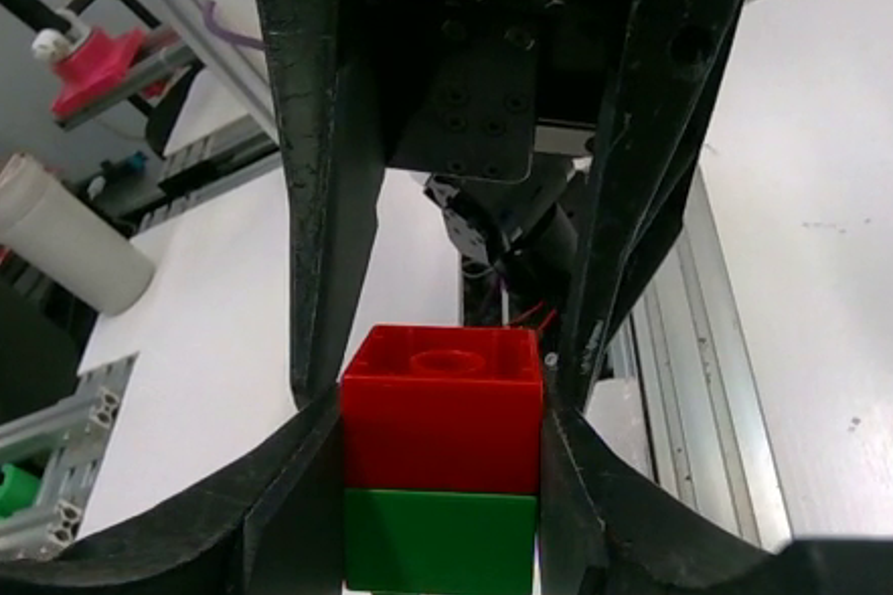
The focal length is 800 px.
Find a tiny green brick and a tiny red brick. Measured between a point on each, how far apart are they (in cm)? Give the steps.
Tiny green brick: pixel (428, 543), depth ~ 12.9 cm
Tiny red brick: pixel (442, 405), depth ~ 12.7 cm
Gap in the image plane ~ 2.3 cm
Depth gap = 12.9 - 12.7 = 0.2 cm
Total distance = sqrt(gap in the image plane**2 + depth gap**2) = sqrt(2.3**2 + 0.2**2) = 2.3 cm
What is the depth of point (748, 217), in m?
0.538
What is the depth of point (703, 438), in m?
0.459
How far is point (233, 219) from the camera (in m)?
0.883
